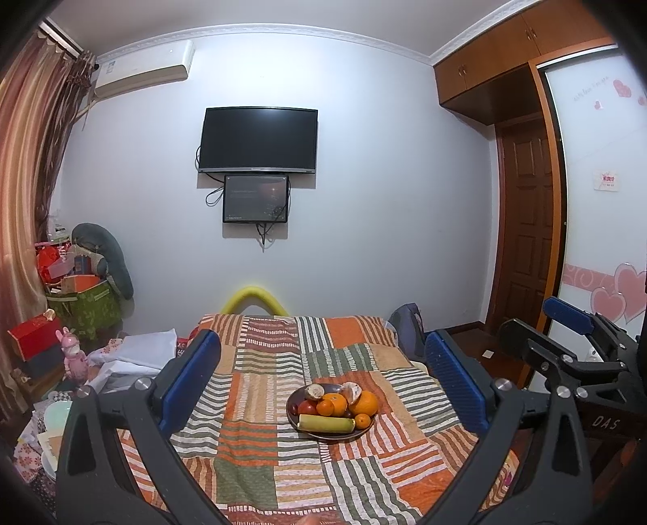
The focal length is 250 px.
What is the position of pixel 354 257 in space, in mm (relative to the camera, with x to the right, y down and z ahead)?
(206, -17, 1680)

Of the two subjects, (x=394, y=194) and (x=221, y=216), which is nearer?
(x=221, y=216)

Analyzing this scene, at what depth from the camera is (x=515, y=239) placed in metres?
1.68

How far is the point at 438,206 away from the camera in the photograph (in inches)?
69.97

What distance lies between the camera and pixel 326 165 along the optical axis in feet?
5.04

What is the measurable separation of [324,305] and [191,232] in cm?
101.6

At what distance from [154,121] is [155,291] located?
1176mm

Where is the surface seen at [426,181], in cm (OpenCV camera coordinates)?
(78.0, -60.2, 171.9)

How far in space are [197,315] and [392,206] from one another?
1.55m

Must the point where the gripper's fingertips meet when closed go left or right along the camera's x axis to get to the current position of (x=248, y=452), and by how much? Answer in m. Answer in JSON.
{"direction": "left", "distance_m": 0.138}

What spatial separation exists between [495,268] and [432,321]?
80.0cm

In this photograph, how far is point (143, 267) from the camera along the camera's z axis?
4.412 feet

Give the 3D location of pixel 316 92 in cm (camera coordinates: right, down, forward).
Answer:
(-5.5, -115.8, 143.0)

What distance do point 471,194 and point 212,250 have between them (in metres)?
2.10

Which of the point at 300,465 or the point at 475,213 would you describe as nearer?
the point at 300,465

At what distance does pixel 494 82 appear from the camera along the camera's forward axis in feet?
3.43

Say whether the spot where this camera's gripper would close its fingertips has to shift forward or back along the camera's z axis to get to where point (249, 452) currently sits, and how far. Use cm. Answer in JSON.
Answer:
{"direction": "forward", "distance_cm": 20.7}

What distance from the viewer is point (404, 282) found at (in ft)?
5.93

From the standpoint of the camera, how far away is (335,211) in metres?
1.60

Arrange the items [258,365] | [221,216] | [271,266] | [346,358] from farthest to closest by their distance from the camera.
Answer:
[271,266], [221,216], [346,358], [258,365]

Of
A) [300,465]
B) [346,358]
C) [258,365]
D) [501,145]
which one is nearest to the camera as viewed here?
[300,465]

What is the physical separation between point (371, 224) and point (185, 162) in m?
1.31

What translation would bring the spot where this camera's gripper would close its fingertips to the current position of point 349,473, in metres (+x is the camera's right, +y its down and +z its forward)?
(0.043, 0.330, 0.176)

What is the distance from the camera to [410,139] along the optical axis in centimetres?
163.7

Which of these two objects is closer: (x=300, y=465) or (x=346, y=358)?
(x=300, y=465)

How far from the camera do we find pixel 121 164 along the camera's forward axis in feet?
3.91

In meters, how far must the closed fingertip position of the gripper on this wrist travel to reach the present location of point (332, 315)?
1.62
